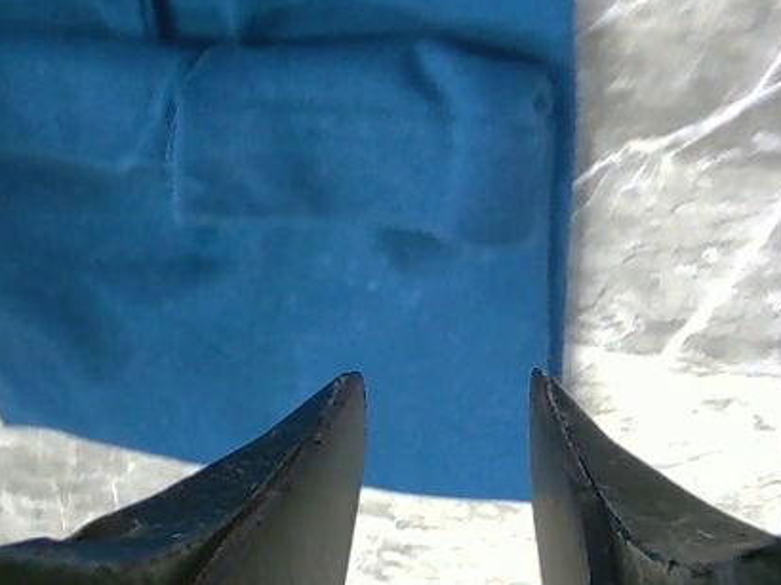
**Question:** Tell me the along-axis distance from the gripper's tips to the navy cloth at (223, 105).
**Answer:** It's 6.1 cm.

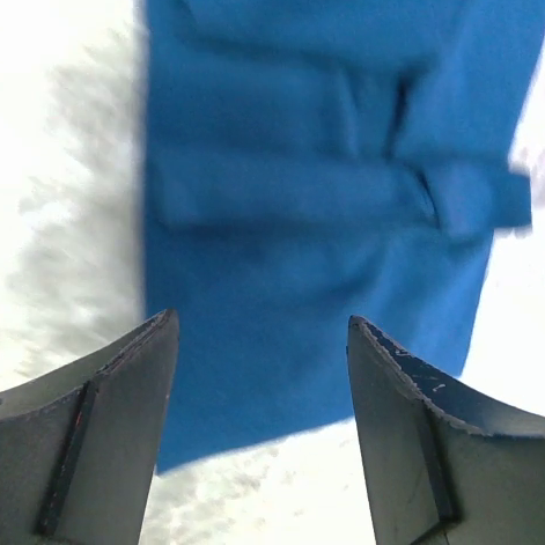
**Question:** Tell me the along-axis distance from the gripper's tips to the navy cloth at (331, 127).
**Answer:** It's 9.9 cm.

